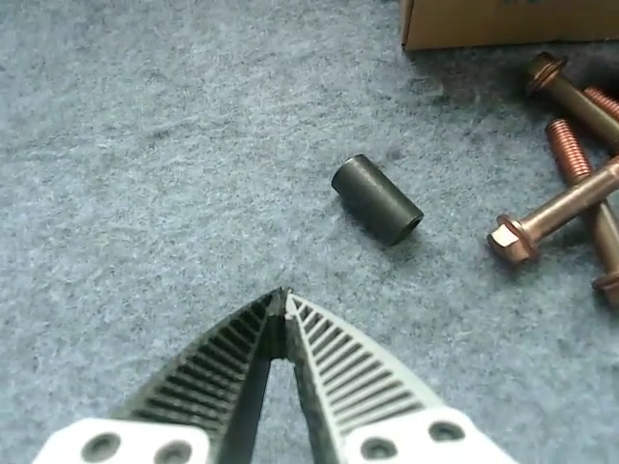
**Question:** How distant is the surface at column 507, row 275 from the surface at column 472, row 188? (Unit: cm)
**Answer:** 3.7

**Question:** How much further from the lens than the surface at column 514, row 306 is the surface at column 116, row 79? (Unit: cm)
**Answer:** 5.3

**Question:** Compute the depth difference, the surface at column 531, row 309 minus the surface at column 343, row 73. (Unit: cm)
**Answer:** -4.1

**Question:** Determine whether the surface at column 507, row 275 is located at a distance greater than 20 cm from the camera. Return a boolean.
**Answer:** False

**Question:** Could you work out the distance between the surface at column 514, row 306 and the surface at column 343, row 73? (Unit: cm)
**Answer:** 12.1

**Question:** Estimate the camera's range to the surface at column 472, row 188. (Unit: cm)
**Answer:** 17.3

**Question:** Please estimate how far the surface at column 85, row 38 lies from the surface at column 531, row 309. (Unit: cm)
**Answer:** 23.8

